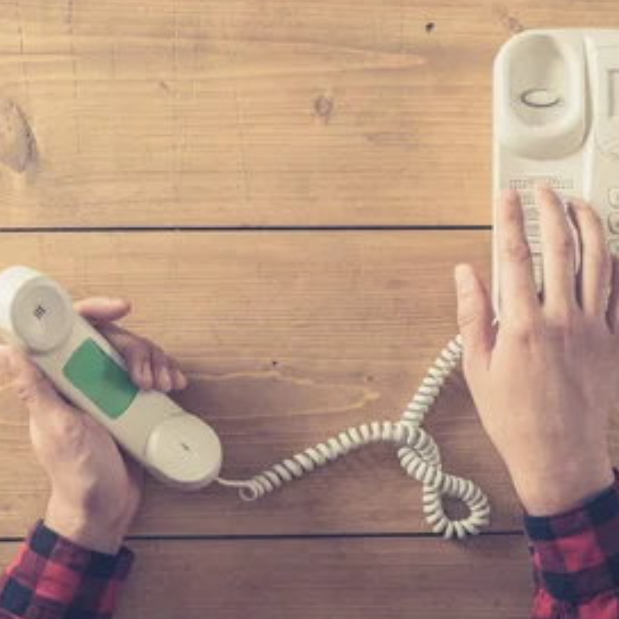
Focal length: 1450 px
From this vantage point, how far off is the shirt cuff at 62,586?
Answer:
approximately 91.2 centimeters
